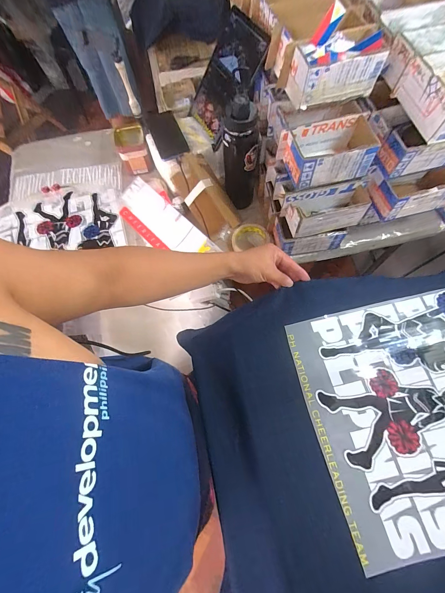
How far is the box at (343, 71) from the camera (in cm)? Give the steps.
Opposite edges: (288, 77), (388, 56)
Real span ≈ 19.4 cm
Apparent span = sqrt((388 - 288)^2 + (77 - 56)^2) = 102 px
Focal length ≈ 270 px
Distance = focal length * real span / apparent span = 270 * 19.4 / 102 = 51.4 cm
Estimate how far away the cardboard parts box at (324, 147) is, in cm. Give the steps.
Opposite edges: (283, 164), (379, 141)
Real span ≈ 19.9 cm
Apparent span = sqrt((379 - 283)^2 + (164 - 141)^2) = 99 px
Distance = focal length * real span / apparent span = 270 * 19.9 / 99 = 54.3 cm
